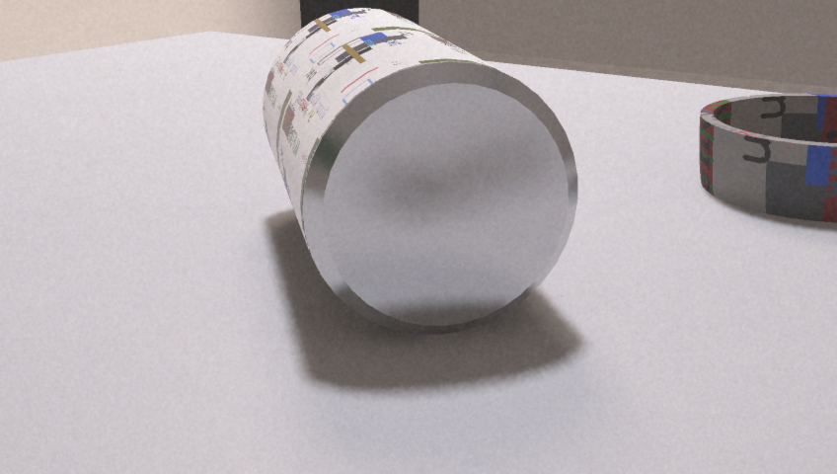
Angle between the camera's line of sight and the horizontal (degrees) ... 19°
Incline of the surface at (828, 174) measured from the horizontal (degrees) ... 87°
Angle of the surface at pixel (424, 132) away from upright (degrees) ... 0°
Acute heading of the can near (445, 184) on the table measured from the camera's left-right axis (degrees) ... 77°
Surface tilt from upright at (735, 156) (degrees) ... 3°
